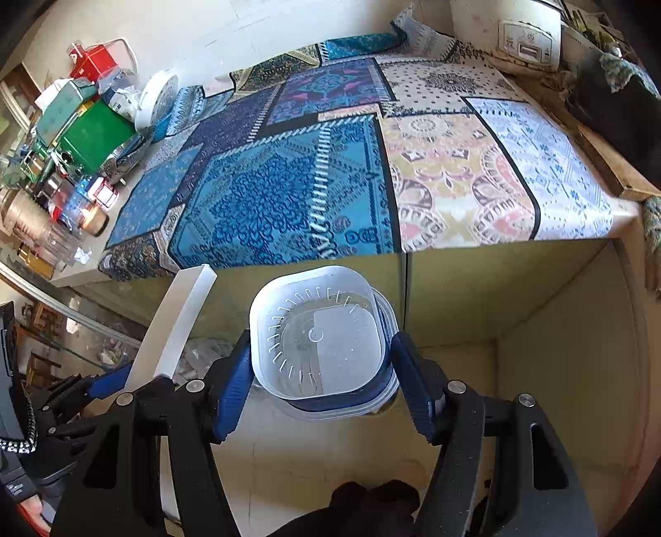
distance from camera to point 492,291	34.1 cm
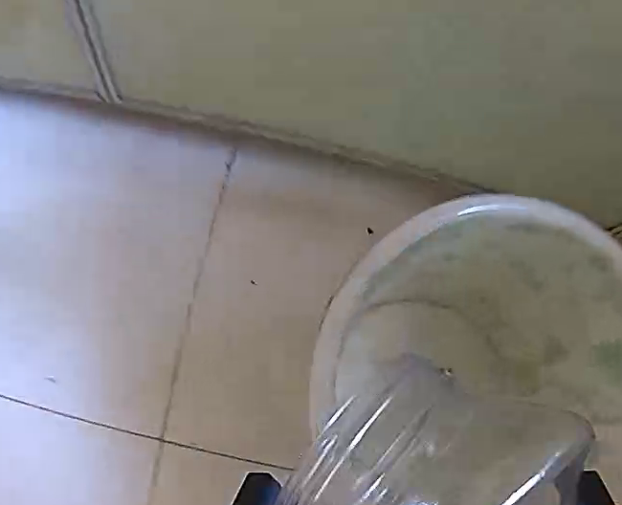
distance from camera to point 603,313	27.4 cm
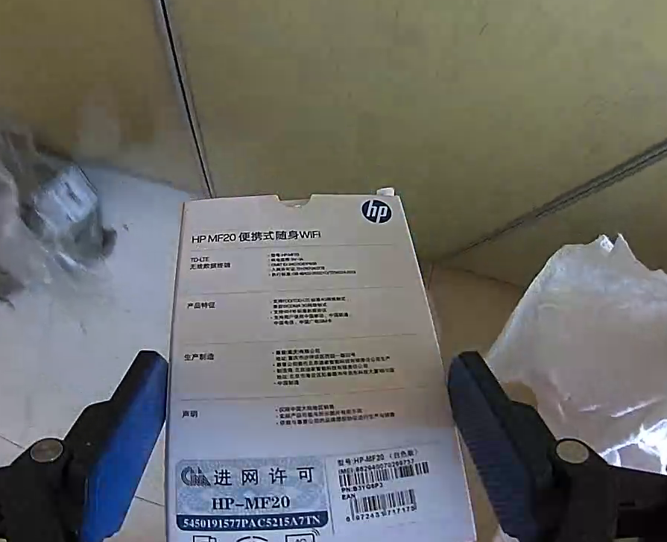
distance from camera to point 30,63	33.8 cm
